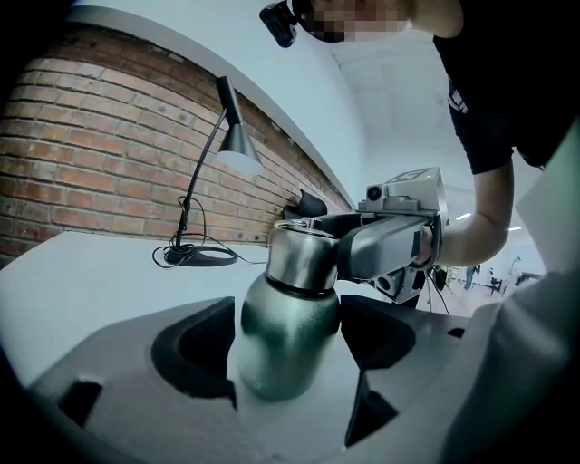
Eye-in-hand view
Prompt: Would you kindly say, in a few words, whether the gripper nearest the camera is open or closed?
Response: Partly open

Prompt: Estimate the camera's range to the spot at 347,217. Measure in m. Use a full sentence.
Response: Along the camera's viewing axis, the spot at 347,217 is 0.160 metres out.

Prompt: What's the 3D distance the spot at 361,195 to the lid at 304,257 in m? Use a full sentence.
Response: In the real scene, the spot at 361,195 and the lid at 304,257 are separated by 2.607 metres, point to point.

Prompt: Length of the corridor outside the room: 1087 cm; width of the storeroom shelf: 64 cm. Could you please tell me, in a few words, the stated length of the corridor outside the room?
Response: 1087 cm

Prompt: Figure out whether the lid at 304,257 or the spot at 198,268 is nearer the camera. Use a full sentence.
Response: Out of the spot at 198,268 and the lid at 304,257, closest to the camera is the lid at 304,257.

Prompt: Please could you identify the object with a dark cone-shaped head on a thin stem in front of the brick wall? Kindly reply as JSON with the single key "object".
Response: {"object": "desk lamp"}

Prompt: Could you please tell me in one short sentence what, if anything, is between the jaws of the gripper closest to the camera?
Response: A shiny greenish metal bottle is between the jaws.

